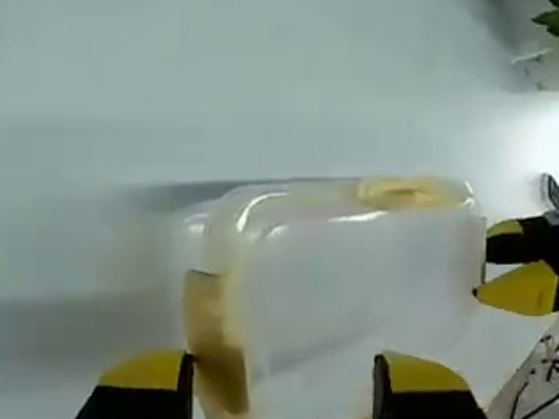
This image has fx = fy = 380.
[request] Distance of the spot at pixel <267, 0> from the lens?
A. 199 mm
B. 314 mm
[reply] A.
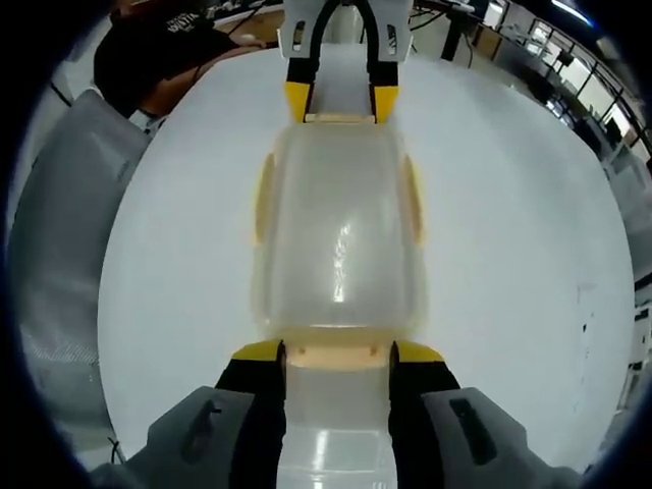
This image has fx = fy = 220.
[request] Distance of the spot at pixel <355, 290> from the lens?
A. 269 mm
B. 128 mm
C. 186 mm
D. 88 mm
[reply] B.
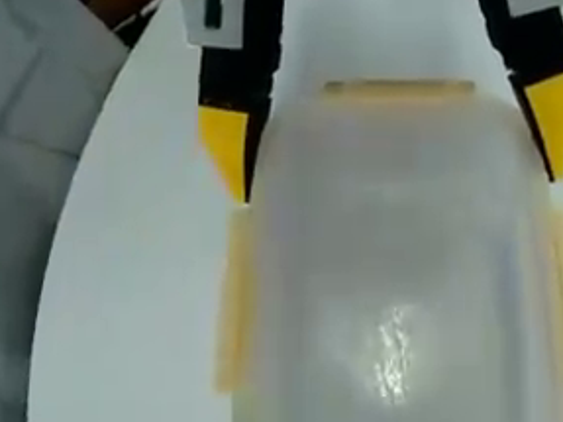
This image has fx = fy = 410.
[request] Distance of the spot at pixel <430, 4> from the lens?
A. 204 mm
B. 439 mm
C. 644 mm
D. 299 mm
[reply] D.
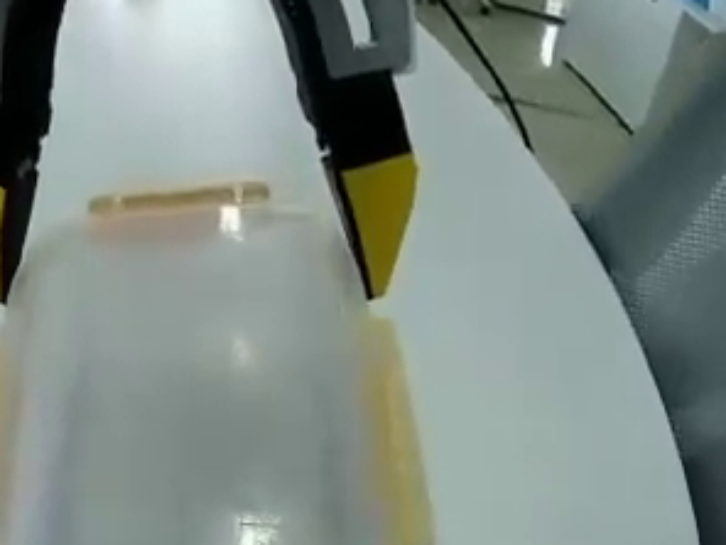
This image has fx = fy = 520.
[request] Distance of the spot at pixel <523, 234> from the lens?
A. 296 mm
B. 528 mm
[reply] A.
